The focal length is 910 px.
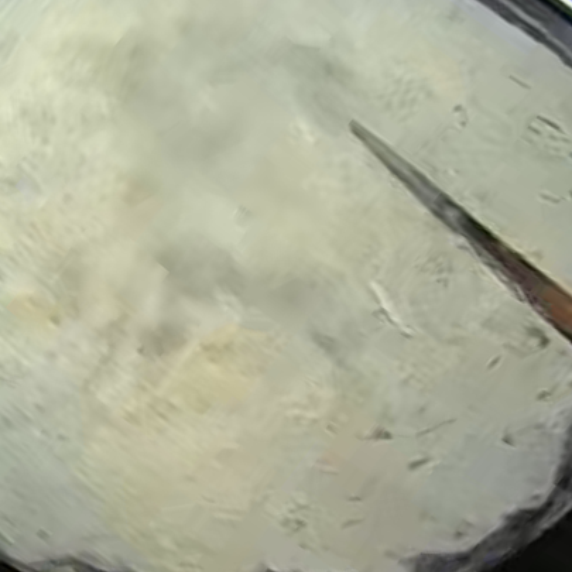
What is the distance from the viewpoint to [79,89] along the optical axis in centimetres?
73.2

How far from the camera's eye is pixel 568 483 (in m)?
0.607

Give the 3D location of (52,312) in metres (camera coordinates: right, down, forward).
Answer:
(-0.163, 0.019, 0.620)

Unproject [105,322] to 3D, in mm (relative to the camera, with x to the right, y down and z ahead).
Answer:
(-126, 26, 620)

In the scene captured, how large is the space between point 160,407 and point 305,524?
12.0cm

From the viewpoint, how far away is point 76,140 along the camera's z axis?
2.301ft

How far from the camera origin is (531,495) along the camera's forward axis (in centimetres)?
60.0

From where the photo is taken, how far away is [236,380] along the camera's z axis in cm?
61.0

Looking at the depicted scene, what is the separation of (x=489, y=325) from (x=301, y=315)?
0.429 feet

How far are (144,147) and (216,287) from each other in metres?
0.136

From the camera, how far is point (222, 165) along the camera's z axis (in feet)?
2.318

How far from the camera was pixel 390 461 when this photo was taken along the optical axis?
604 millimetres

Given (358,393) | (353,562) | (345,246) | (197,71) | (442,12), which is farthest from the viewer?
(442,12)

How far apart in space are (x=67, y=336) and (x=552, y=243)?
0.363 metres

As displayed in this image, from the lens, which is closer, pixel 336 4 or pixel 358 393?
pixel 358 393

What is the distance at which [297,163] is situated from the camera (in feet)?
2.363

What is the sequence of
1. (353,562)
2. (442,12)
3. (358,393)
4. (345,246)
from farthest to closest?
1. (442,12)
2. (345,246)
3. (358,393)
4. (353,562)

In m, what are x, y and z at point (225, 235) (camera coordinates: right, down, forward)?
(-0.046, -0.037, 0.674)

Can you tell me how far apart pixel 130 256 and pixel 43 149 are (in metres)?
0.122

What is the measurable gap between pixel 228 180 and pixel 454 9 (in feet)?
0.921

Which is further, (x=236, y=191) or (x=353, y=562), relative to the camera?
(x=236, y=191)

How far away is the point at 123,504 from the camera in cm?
55.8
